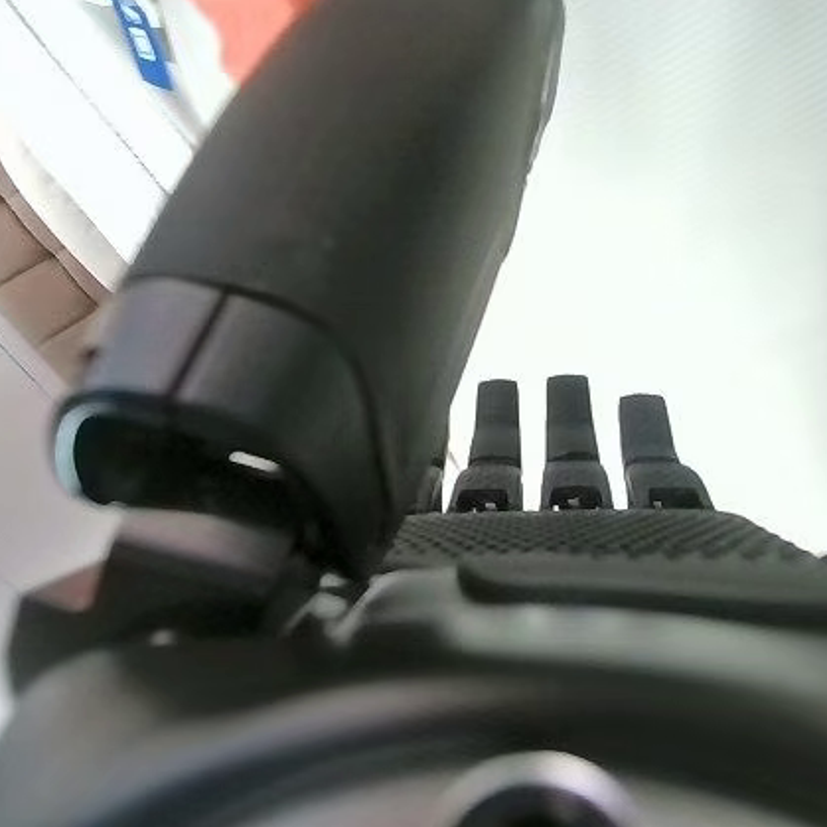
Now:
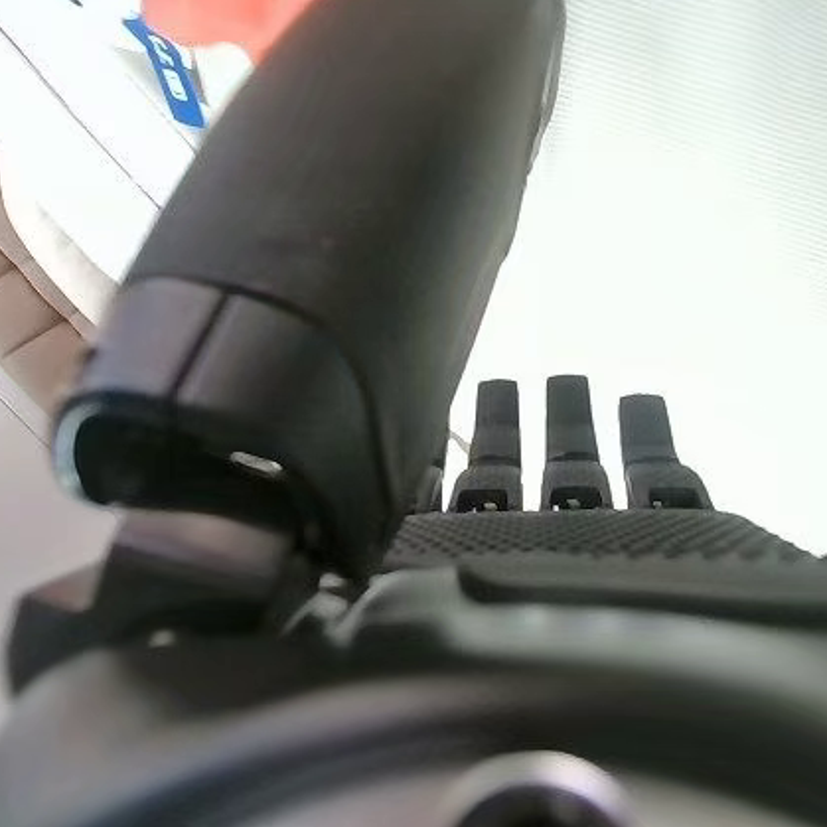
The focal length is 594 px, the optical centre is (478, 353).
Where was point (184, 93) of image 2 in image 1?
[151, 53]
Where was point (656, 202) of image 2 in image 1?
[627, 216]
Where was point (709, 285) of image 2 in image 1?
[676, 302]
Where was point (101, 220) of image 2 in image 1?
[86, 160]
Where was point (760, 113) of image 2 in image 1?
[737, 137]
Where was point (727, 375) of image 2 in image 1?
[688, 390]
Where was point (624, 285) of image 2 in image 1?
[593, 293]
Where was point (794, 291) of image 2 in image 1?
[758, 316]
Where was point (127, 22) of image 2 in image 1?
out of view
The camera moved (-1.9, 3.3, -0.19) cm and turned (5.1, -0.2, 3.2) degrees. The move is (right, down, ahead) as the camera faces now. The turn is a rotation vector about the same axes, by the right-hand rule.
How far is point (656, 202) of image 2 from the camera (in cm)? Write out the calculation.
In image 1: (627, 216)
Lens distortion: small
Without the rotation = (627, 216) rotated by (-5.1, 0.2, -3.2) degrees = (620, 263)
Shift in y = 263 − 202 = 61 px
Pixels from centre = 263 − 353 = -90 px
Depth = (focal length × move down − pixels from centre × move ahead) / shift = (594 × 3.3 − (-90) × (-0.19)) / 61 = (1960.2 − 17.1) / 61 = 1943.1 / 61 = 31.9 cm
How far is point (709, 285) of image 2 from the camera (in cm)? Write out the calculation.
In image 1: (676, 302)
Lens distortion: small
Without the rotation = (676, 302) rotated by (-5.1, 0.2, -3.2) degrees = (676, 344)
Shift in y = 344 − 285 = 59 px
Pixels from centre = 344 − 353 = -9 px
Depth = (focal length × move down − pixels from centre × move ahead) / shift = (594 × 3.3 − (-9) × (-0.19)) / 59 = (1960.2 − 1.71) / 59 = 1958.49 / 59 = 33.2 cm
